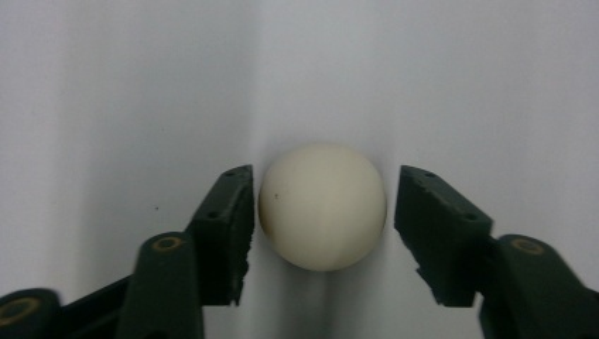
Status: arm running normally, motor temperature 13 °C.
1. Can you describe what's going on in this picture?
A cream-coloured round object, which looks like a ball, sits between two black gripper fingers. Behind it is a plain, pale grey surface with soft shadows. Nothing else stands out in the view.
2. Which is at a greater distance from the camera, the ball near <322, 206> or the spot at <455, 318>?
spot at <455, 318>
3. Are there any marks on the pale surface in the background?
A few tiny dark specks.
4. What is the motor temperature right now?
The motor temperature is 13 °C.
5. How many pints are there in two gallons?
There are 16 pints in two gallons.
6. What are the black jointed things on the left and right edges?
They look like the fingers of the robot's gripper.
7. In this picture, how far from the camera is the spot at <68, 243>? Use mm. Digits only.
122
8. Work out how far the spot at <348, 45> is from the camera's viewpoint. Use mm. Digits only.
119
